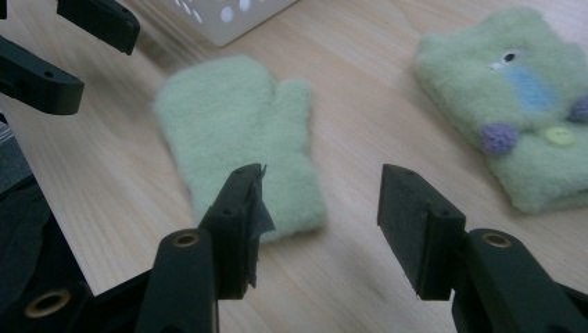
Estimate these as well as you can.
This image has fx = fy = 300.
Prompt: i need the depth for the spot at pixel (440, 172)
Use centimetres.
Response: 15.2 cm

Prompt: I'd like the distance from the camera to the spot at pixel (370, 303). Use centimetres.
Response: 12.6 cm

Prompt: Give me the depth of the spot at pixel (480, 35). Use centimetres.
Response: 16.6 cm

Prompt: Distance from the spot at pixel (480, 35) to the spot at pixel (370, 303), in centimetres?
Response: 15.4 cm

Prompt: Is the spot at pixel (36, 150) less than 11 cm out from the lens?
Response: no

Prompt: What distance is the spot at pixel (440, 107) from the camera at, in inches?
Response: 6.5 in

